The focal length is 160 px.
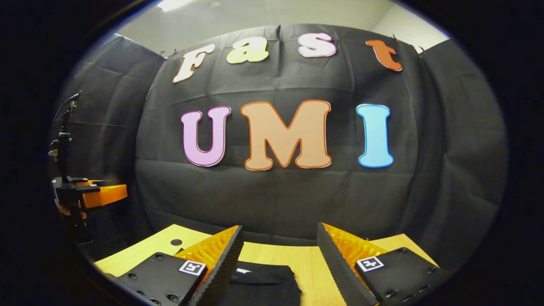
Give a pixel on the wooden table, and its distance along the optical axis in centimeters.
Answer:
(308,263), 37.3 centimeters

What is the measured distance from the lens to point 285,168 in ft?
1.959

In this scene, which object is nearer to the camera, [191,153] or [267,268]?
[267,268]

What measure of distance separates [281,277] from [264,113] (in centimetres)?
64.7

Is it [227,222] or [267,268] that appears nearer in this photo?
[267,268]

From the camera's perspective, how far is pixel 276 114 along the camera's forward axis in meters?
0.613

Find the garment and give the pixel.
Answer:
[263,294]

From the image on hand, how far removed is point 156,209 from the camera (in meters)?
0.717

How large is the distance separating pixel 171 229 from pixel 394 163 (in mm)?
1051

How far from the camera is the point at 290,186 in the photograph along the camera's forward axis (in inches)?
23.28

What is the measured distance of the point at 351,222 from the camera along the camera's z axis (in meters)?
0.541

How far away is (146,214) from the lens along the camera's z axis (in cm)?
73.8

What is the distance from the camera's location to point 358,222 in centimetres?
53.5

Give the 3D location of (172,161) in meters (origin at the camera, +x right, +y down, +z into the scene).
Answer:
(-0.510, 0.032, 0.696)

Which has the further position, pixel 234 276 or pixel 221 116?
pixel 221 116

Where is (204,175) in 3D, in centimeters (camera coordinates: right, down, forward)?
(-30.4, 10.4, 66.1)

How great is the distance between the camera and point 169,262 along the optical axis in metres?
0.054

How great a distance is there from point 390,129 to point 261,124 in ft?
1.795

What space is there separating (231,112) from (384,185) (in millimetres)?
736
